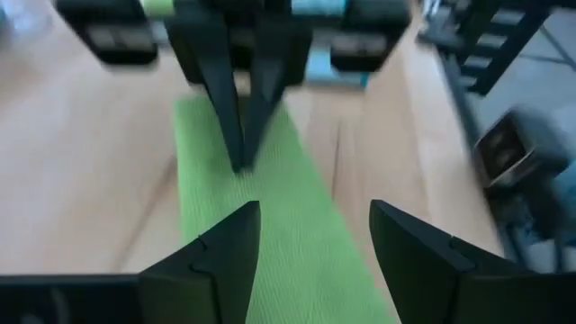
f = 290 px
camera distance: the spot at pixel x=58, y=262 less than the spot at pixel x=36, y=165?
[1] No
[2] Yes
[2]
Less than 8 inches from the camera: is that where the spot at pixel x=136, y=27 is?
[1] Yes
[2] No
[1]
Roughly how far is the spot at pixel x=65, y=55 from the spot at pixel x=58, y=262 in the actual scene?
[1] 2.1 inches
[2] 4.3 inches
[3] 8.7 inches
[3]
